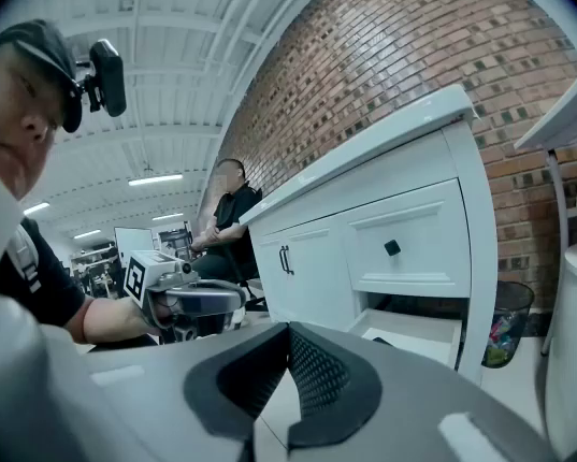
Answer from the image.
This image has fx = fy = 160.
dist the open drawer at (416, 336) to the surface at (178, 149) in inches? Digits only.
164.1
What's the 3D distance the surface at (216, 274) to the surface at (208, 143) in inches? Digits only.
121.4
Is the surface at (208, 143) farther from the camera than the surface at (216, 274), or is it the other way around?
surface at (208, 143)
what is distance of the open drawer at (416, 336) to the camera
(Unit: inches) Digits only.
11.8
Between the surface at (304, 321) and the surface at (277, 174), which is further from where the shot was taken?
surface at (277, 174)
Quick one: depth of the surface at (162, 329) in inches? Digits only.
7.0
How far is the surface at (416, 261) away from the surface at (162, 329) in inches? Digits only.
18.4
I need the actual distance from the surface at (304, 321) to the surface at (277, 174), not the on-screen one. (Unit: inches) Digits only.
47.7
